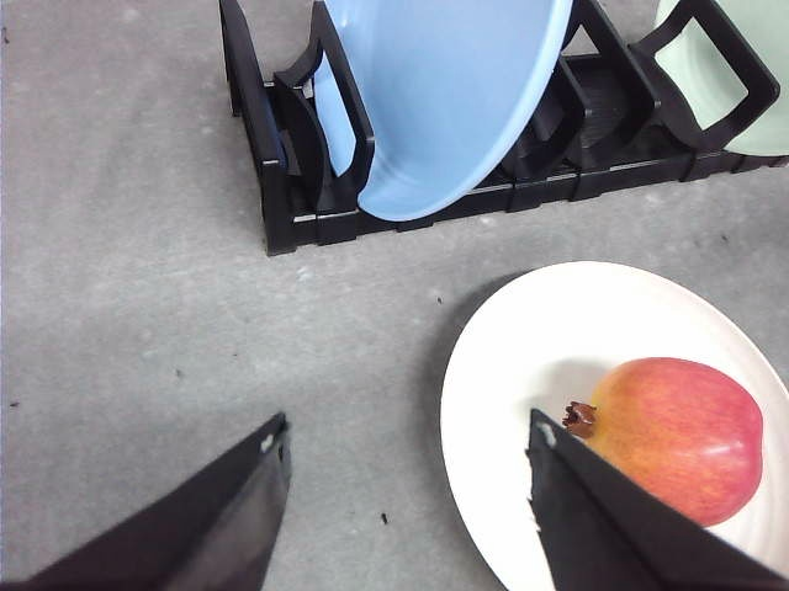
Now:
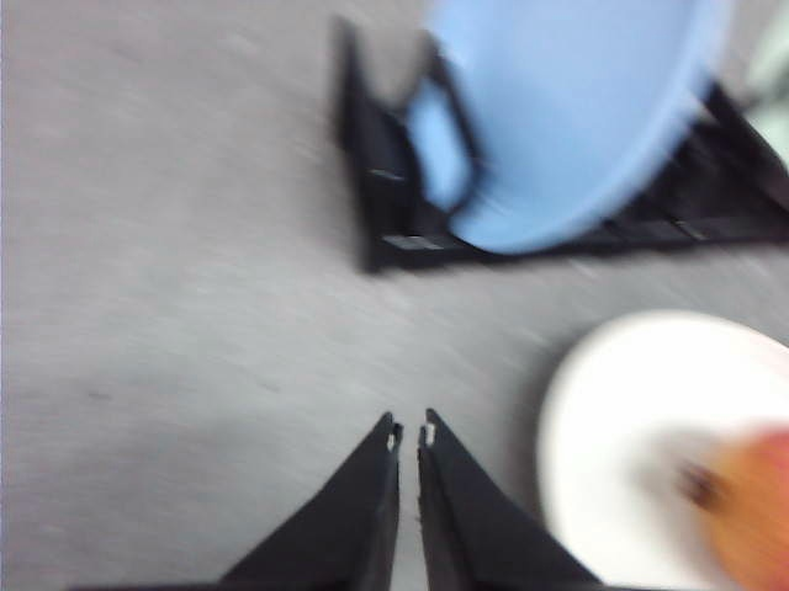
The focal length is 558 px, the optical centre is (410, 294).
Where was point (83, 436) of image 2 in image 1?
[0, 440]
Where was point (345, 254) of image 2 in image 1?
[254, 233]
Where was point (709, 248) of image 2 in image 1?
[612, 190]
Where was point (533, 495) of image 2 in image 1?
[440, 446]
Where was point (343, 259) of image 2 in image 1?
[251, 238]
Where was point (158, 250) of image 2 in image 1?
[57, 248]
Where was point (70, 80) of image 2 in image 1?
out of view
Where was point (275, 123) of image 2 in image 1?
[170, 101]
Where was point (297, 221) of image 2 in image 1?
[199, 203]
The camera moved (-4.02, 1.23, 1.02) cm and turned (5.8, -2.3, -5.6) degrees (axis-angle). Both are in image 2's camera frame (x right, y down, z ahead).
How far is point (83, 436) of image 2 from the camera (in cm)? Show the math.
In image 1: (0, 440)
Lens distortion: small
Without the rotation = (0, 440) rotated by (-5.8, 2.3, 5.6) degrees = (8, 457)
Parallax in x = 8 - 83 = -75 px
Pixels from centre = 8 - 410 = -402 px
Depth = (focal length * move right - pixels from centre * move ahead) / parallax = (558 * (-4.02) - (-402) * 1.02) / (-75) = (-2243.16 - (-410.04)) / (-75) = -1833.12 / (-75) = 24.4 cm
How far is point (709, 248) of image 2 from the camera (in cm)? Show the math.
In image 1: (612, 190)
Lens distortion: small
Without the rotation = (612, 190) rotated by (-5.8, 2.3, 5.6) degrees = (642, 268)
Parallax in x = 642 - 709 = -67 px
Pixels from centre = 642 - 410 = 232 px
Depth = (focal length * move right - pixels from centre * move ahead) / parallax = (558 * (-4.02) - 232 * 1.02) / (-67) = (-2243.16 - 236.64) / (-67) = -2479.8 / (-67) = 37.0 cm
